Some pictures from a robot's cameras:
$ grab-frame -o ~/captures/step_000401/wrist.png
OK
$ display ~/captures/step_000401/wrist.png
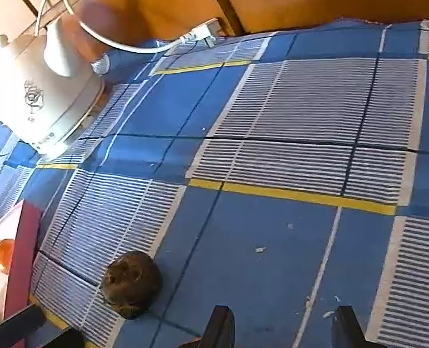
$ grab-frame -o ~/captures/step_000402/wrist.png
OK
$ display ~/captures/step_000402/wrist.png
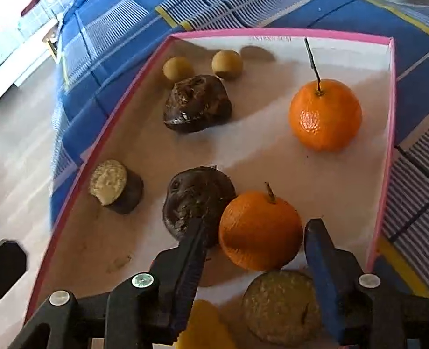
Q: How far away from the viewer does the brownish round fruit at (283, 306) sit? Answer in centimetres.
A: 10.8 centimetres
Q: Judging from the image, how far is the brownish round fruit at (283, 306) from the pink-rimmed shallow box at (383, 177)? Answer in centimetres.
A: 7.3 centimetres
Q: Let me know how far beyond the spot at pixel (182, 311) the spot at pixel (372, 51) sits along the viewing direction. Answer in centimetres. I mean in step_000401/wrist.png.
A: 6.1 centimetres
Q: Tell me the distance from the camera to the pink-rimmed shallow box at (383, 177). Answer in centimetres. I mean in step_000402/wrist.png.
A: 11.5 centimetres
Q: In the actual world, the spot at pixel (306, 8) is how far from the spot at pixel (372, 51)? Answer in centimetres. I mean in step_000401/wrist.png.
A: 12.4 centimetres
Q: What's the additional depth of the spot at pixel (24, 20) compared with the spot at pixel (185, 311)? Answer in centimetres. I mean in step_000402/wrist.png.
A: 142.0 centimetres
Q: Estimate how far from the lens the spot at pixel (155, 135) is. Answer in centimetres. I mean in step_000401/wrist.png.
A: 35.1 centimetres
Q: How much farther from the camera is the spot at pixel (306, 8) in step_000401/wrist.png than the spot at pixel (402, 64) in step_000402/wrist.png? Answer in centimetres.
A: 19.8 centimetres
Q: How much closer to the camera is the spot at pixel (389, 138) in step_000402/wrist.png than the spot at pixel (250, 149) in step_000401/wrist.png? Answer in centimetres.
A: 15.5 centimetres
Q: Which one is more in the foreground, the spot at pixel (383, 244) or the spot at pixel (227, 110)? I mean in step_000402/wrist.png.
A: The spot at pixel (383, 244)
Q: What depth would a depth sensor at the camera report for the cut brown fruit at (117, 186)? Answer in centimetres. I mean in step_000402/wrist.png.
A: 18.1 centimetres
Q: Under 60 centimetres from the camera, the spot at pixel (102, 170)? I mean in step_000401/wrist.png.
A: Yep
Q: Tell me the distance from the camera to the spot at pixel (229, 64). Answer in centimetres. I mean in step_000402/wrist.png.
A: 20.3 centimetres
